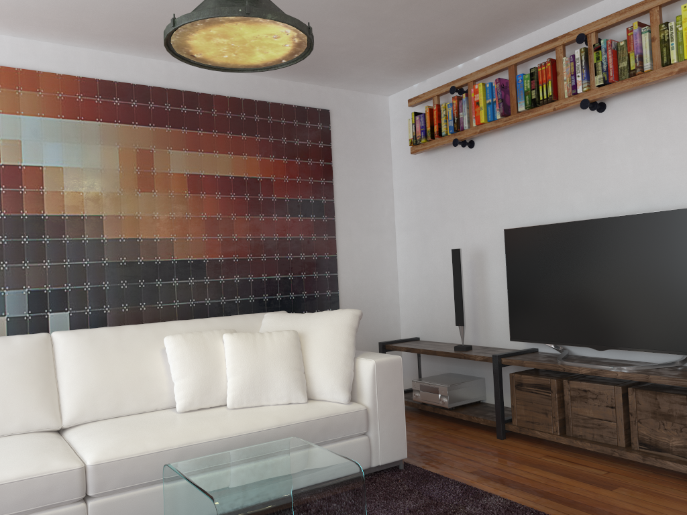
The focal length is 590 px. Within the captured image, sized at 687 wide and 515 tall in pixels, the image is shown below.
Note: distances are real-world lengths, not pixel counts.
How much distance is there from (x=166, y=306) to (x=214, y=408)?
114cm

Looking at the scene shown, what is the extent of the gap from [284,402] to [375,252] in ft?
6.96

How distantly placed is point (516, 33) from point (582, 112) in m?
0.71

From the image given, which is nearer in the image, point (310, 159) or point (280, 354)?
point (280, 354)

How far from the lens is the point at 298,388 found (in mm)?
2912

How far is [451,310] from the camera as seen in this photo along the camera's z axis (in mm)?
4418

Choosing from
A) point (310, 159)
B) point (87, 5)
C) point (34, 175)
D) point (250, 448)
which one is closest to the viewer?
point (250, 448)

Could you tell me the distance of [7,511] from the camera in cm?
207

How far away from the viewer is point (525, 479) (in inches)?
114

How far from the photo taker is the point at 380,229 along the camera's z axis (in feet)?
15.9

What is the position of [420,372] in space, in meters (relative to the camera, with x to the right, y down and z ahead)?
(0.62, 0.91, 4.73)

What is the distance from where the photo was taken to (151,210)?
3.82m

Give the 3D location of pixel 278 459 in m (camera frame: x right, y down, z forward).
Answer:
(-0.24, 0.76, 2.23)

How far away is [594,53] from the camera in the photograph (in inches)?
127

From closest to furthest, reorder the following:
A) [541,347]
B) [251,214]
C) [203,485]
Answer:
[203,485] < [541,347] < [251,214]

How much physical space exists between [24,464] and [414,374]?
3153 mm

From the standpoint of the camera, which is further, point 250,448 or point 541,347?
point 541,347

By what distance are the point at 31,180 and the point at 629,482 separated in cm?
355

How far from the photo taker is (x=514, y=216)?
3.91 meters

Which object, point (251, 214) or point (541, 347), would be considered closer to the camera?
point (541, 347)

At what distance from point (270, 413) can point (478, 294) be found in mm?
1978

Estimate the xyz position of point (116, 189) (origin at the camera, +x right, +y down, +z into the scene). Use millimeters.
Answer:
(-1416, -424, 3708)

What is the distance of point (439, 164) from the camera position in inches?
177
